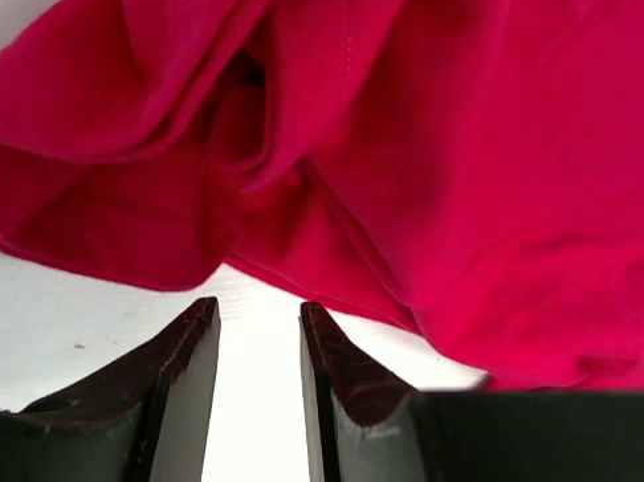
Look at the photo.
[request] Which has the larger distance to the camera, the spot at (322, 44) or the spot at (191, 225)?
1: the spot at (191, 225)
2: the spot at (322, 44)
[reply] 1
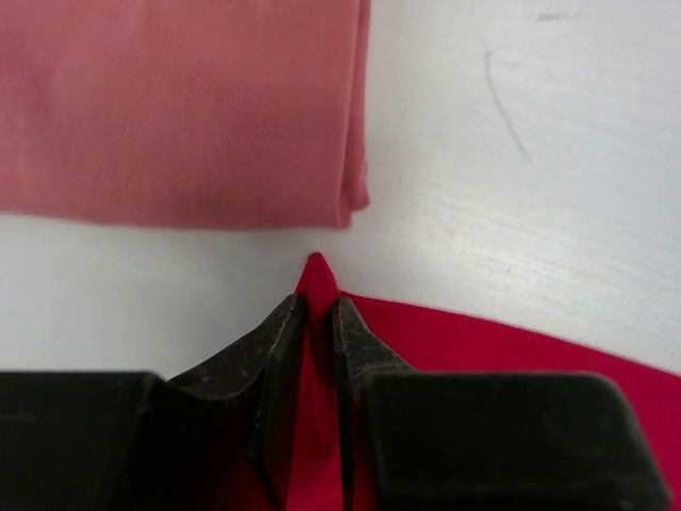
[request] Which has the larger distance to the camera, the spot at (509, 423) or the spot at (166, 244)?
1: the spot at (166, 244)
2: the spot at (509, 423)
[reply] 1
